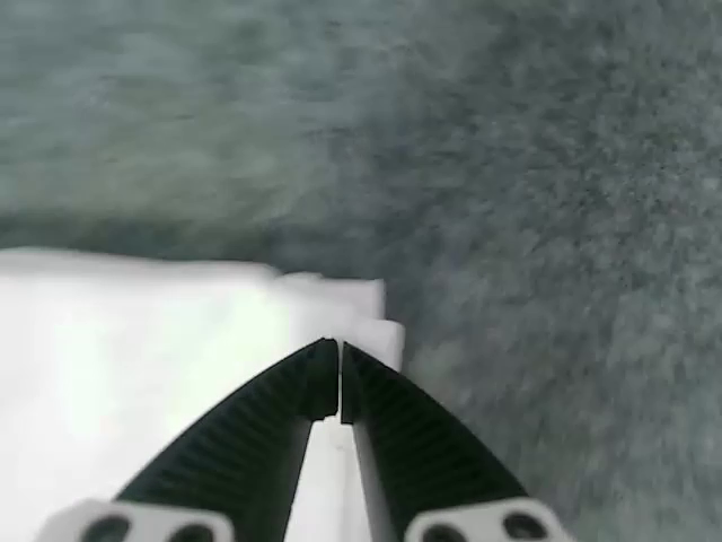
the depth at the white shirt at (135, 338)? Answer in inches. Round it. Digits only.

6

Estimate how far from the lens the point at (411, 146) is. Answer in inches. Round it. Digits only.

6

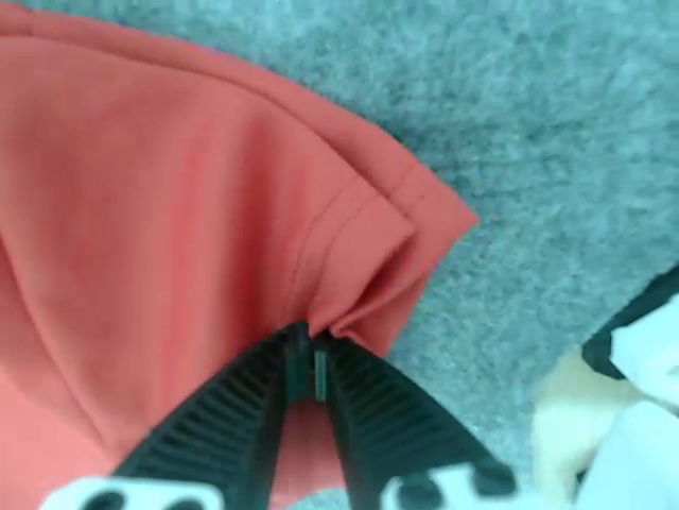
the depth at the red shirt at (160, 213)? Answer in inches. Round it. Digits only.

5

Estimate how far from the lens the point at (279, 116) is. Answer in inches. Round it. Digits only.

4

